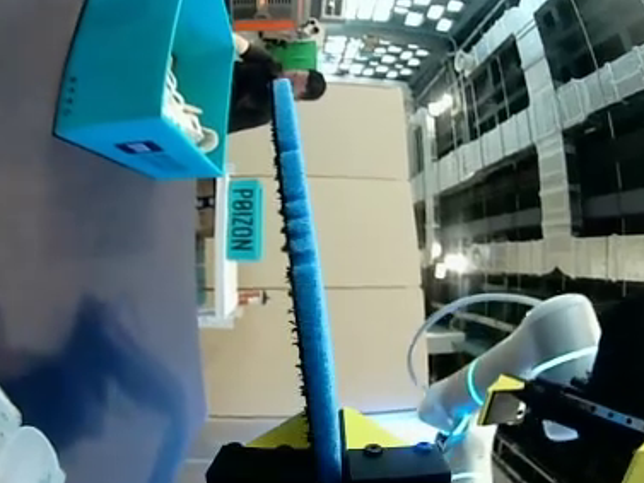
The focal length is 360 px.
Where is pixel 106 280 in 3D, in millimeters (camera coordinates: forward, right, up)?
(455, -312, -51)

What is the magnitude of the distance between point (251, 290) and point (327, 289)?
476mm

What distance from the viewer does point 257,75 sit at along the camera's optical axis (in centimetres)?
182.9

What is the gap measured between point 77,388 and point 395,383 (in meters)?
2.093

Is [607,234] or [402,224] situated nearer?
[402,224]

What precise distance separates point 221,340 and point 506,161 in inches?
222.59

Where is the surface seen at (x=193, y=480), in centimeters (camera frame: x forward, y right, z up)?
(194.5, -89.0, -159.7)

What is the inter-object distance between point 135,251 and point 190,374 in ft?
1.438

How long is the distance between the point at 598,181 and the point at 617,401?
210.81 inches

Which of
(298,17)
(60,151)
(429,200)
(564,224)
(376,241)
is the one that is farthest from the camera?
(429,200)

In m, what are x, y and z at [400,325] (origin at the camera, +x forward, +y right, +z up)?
(2.257, 0.509, -0.539)

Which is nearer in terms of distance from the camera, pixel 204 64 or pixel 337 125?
pixel 204 64

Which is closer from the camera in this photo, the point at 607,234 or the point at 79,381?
the point at 79,381

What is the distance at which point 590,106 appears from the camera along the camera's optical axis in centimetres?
381.7

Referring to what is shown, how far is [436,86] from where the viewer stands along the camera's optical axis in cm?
767.3

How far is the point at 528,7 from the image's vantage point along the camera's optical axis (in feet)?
15.071

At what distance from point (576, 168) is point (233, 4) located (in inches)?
198.25

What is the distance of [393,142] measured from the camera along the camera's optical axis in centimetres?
254.6

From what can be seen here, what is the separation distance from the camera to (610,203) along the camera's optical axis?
3759 millimetres

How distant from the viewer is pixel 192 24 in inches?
22.17

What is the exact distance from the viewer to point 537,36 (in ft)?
14.997

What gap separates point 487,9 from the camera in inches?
227.96

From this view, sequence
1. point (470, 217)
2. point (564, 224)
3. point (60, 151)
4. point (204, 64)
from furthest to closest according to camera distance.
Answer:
point (470, 217) > point (564, 224) > point (204, 64) > point (60, 151)
